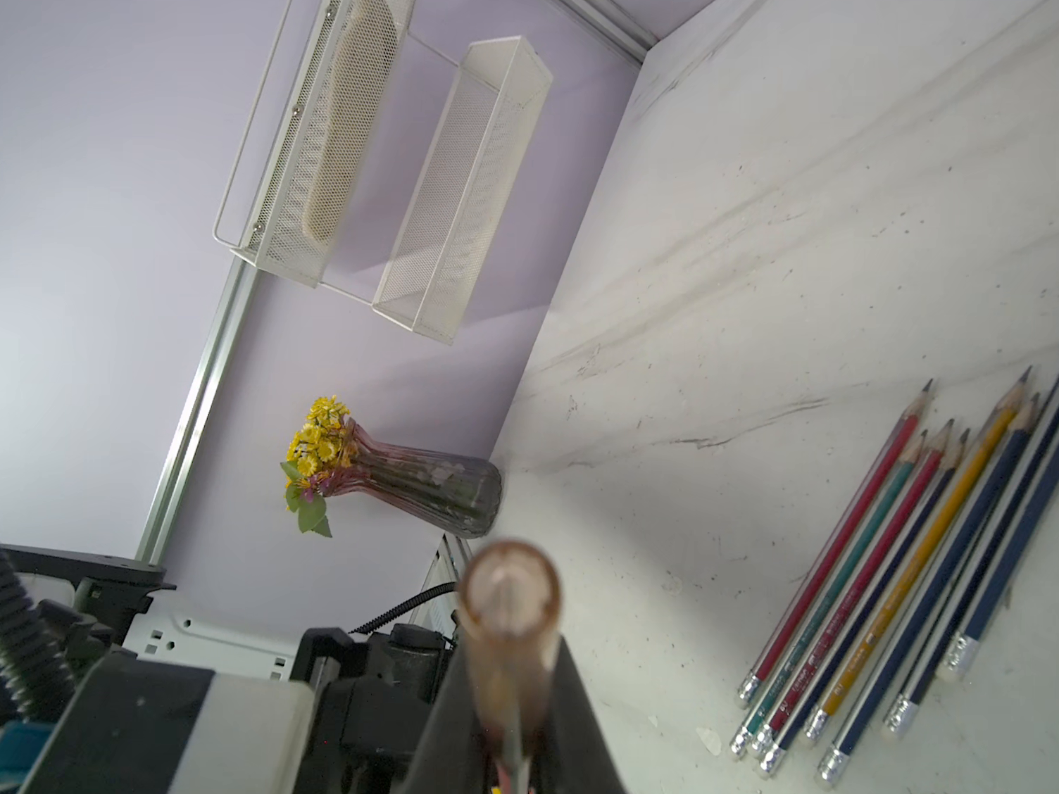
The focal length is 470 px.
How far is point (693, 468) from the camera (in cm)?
35.3
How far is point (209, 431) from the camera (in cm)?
64.1
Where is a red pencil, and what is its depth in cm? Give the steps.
Position in the image: (907, 425)
Edges: (741, 704), (932, 382)
Size in the image = √((932 - 741)² + (704 - 382)²) = 374 px
Actual size ≈ 18.7 cm
Distance = focal length × actual size / size in the image = 470 × 18.7 / 374 = 23.5 cm
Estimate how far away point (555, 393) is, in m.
0.60
